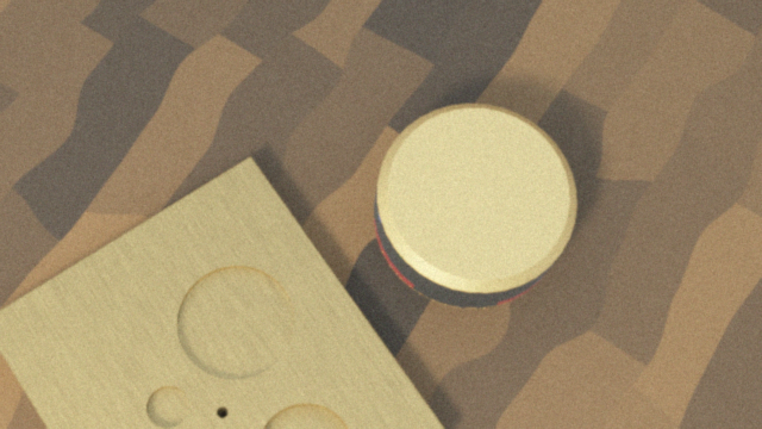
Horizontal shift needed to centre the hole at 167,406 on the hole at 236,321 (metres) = 0.044
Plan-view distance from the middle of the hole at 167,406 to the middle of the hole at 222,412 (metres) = 0.022
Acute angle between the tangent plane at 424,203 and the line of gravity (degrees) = 90
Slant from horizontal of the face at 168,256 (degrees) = 0
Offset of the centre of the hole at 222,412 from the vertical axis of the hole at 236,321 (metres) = 0.038
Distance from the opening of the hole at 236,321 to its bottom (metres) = 0.004
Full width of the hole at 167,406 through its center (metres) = 0.017
